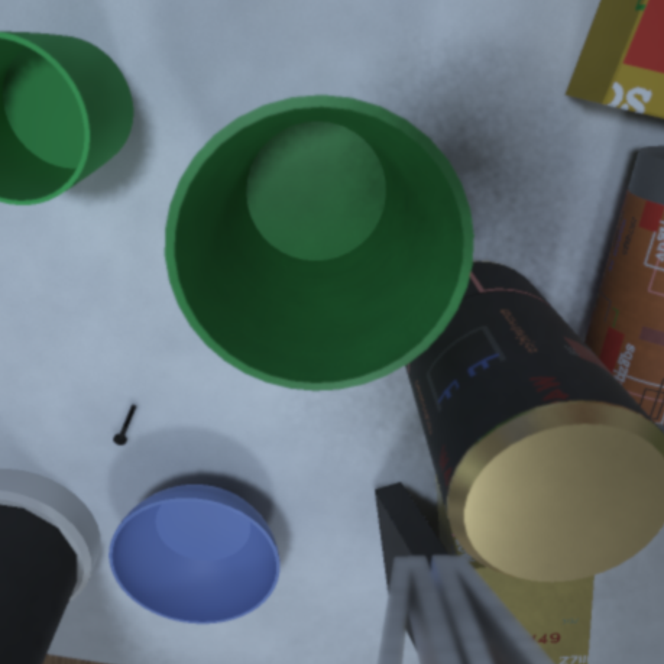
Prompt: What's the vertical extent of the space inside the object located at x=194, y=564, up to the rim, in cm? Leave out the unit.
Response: 3

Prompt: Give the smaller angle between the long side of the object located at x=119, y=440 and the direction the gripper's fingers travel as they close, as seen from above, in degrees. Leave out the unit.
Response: 64

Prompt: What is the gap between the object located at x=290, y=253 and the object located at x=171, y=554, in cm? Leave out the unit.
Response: 11

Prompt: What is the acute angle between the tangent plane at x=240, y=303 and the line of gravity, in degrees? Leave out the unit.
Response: 10

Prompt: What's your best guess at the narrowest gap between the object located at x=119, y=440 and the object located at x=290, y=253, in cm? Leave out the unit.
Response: 10

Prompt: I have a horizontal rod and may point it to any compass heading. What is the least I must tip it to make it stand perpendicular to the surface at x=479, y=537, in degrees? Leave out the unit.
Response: 89

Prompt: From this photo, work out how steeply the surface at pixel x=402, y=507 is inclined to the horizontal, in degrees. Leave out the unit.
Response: 90

